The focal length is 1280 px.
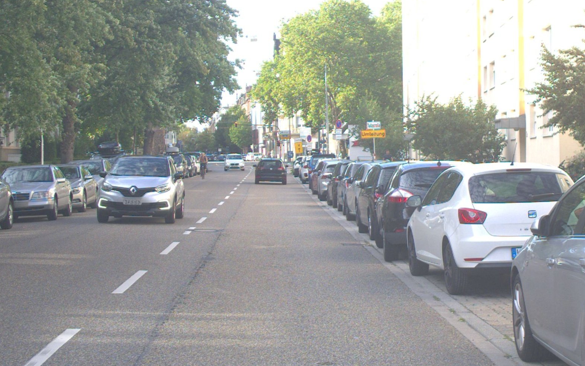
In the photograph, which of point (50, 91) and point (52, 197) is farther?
point (50, 91)

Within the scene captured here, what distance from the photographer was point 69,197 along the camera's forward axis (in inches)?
1244

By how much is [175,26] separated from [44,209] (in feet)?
130

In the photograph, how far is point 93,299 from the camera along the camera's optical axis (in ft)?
44.7

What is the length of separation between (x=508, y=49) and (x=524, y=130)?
699 cm

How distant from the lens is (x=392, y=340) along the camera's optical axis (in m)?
10.7

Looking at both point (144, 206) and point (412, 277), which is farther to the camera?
point (144, 206)

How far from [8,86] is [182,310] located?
32.5 m

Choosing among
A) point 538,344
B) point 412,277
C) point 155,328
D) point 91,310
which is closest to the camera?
point 538,344

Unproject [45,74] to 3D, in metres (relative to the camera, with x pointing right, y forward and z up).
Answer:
(-8.36, 43.40, 3.65)

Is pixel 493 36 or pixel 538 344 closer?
pixel 538 344

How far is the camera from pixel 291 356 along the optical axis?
9887 mm

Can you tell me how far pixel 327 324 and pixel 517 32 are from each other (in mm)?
50456

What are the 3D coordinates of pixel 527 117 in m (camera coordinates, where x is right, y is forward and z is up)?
(9.90, 53.84, 2.75)

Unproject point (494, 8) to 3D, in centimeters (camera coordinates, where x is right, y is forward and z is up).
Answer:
(1116, 7049, 956)

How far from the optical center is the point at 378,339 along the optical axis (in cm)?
1081

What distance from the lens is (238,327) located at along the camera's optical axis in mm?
11491

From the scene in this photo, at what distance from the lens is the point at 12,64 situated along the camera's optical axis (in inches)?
1723

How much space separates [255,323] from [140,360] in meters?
2.46

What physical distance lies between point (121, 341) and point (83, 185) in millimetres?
26985

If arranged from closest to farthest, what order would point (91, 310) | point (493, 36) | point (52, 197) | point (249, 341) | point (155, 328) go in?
point (249, 341)
point (155, 328)
point (91, 310)
point (52, 197)
point (493, 36)

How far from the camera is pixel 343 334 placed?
1107 centimetres

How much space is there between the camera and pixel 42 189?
31528 mm
